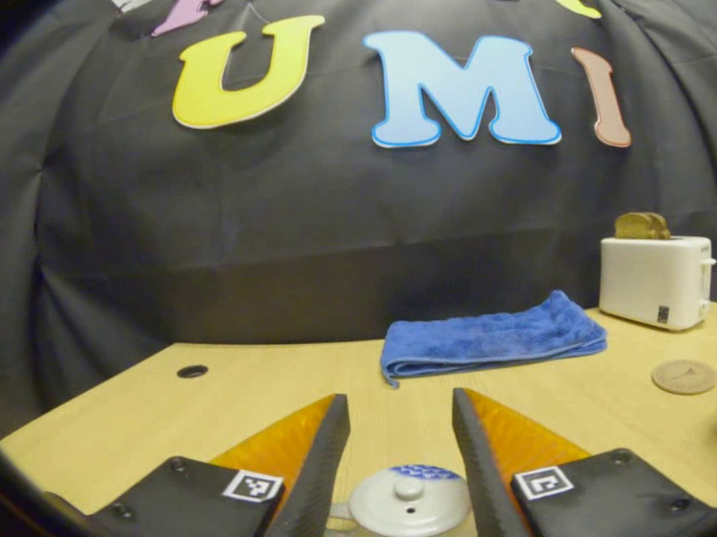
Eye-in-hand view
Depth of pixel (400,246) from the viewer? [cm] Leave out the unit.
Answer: 52.8
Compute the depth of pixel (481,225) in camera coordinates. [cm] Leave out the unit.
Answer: 51.6
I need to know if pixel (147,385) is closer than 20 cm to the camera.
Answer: nope
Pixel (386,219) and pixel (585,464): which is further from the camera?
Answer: pixel (386,219)
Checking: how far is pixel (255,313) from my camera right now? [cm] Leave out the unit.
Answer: 57.1
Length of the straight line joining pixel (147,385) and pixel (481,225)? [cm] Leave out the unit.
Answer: 65.4
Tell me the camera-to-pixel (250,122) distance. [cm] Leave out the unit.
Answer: 50.8
